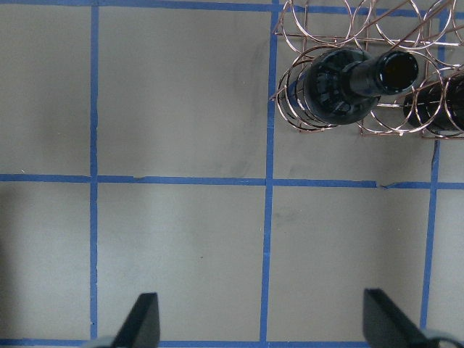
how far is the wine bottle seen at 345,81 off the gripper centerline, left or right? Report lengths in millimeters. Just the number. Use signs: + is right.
78

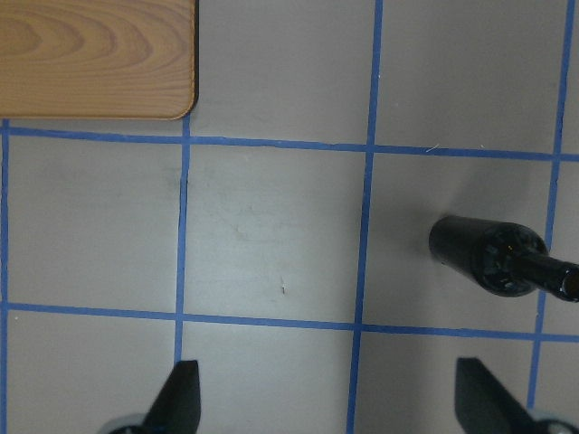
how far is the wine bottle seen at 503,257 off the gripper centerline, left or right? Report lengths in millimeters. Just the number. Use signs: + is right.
181

